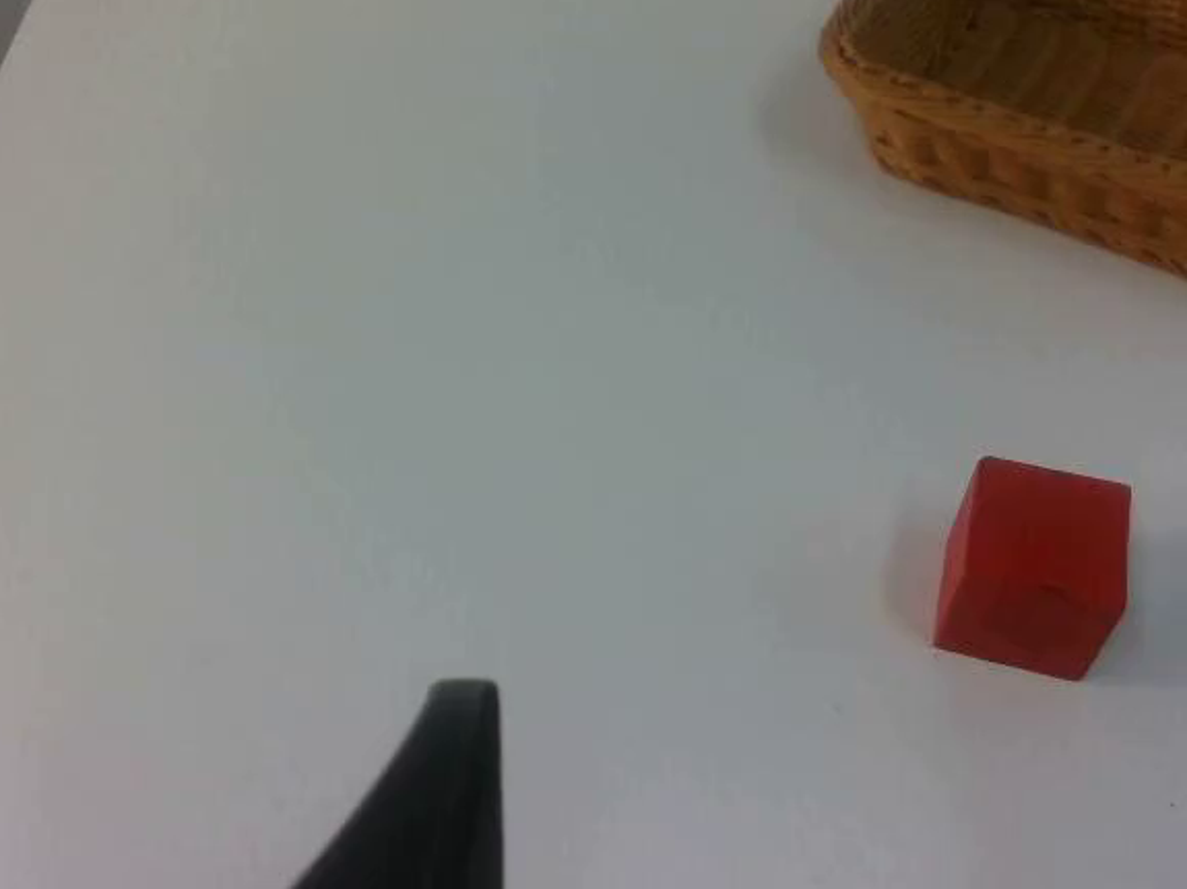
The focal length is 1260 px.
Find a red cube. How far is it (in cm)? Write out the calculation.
Location: (1033, 590)
Opposite edges: (1017, 666), (1058, 470)
Apparent size = sqrt((1058 - 1017)^2 + (666 - 470)^2) = 200 px
Physical size: about 6.7 cm
Distance = focal length * physical size / apparent size = 1260 * 6.7 / 200 = 42.2 cm
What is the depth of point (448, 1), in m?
0.71
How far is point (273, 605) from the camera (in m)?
0.46
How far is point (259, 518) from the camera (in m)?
0.49
